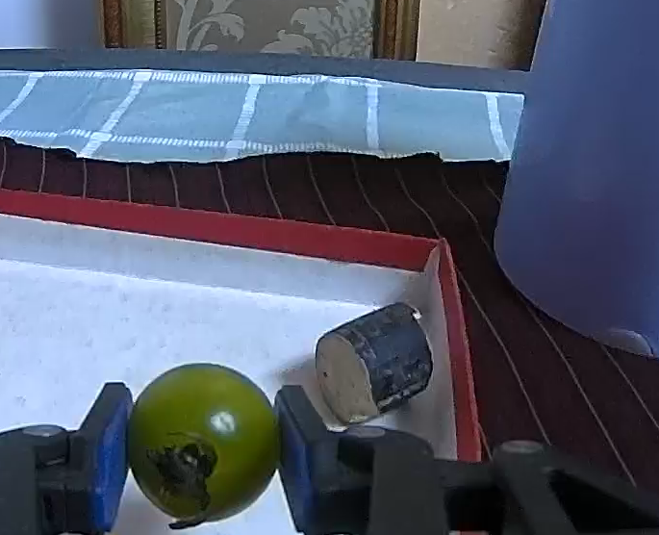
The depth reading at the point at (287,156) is 407mm.
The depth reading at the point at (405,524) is 75mm.
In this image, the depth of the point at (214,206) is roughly 374mm.
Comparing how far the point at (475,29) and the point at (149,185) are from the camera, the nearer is the point at (149,185).
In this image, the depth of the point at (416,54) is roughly 954mm.
